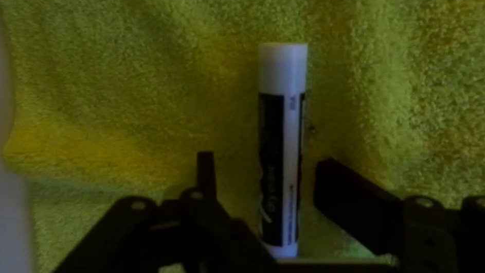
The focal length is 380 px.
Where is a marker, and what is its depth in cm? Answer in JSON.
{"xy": [282, 151], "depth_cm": 14.1}
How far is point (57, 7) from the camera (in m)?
0.18
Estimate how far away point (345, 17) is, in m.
0.14
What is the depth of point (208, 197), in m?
0.12
